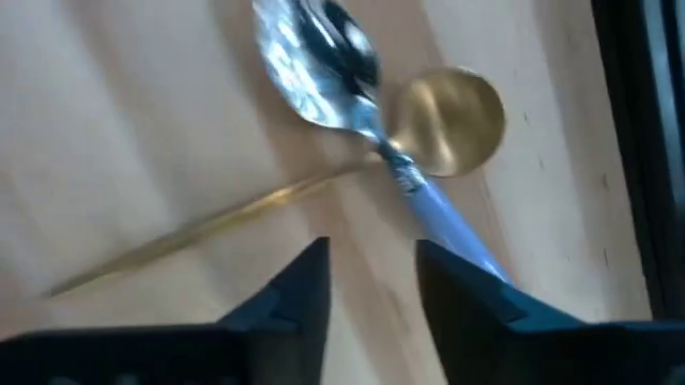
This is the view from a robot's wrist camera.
Suppose the robot spins its wrist half a turn around the camera's viewing axis. Would the lavender-handled spoon at <320, 54> then appear left or right of the gold spoon at <450, 118>?
Answer:
Right
Would moving the gripper leftward in the image take it from the lavender-handled spoon at <320, 54> toward the gold spoon at <450, 118>?
Answer:
No
Taking image rows numbered from the top, is the row of the lavender-handled spoon at <320, 54> minus the row of the gold spoon at <450, 118> negative or positive?
Answer:
Negative
To crop the lavender-handled spoon at <320, 54> out of the photo while keeping the gold spoon at <450, 118>, which edge should you trim from: bottom or top?
Answer:
Top
